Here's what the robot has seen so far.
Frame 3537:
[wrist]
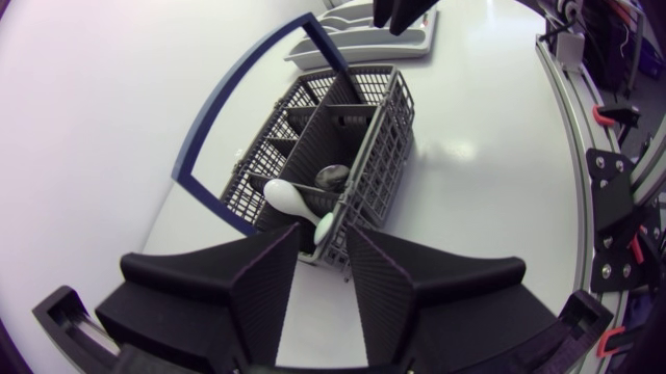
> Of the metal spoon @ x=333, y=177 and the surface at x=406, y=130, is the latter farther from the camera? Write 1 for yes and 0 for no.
1
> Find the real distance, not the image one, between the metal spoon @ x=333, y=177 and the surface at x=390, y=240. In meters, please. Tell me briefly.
Around 0.103 m.
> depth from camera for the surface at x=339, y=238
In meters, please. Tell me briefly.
The depth is 0.177 m.
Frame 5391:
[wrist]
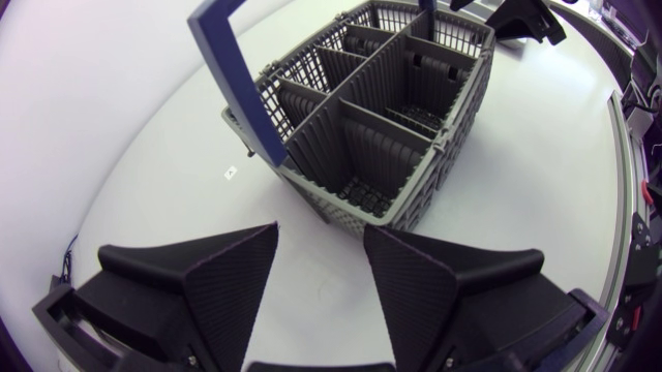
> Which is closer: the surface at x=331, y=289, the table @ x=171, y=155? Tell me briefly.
The surface at x=331, y=289 is nearer.
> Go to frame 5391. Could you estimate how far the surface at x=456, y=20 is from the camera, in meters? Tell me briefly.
Maybe 0.175 m.
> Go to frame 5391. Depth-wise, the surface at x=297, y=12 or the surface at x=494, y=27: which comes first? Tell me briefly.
The surface at x=494, y=27 is closer to the camera.
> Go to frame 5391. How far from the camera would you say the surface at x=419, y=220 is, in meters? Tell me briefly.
Maybe 0.195 m.
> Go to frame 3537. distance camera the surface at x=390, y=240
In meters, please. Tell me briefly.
0.080 m from the camera.
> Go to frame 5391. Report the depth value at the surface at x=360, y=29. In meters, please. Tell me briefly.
Close to 0.213 m.
